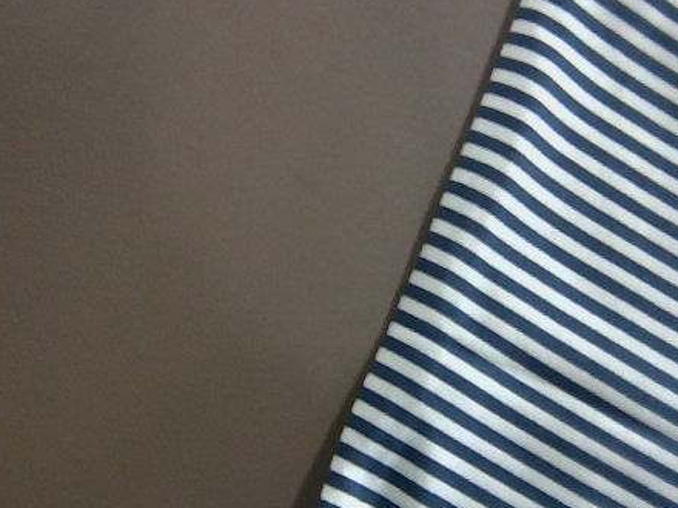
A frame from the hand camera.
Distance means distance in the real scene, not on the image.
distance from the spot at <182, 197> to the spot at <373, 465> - 7.3 centimeters
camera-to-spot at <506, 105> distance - 16.9 centimeters
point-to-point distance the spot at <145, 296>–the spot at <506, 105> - 9.3 centimeters
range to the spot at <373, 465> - 16.0 centimeters
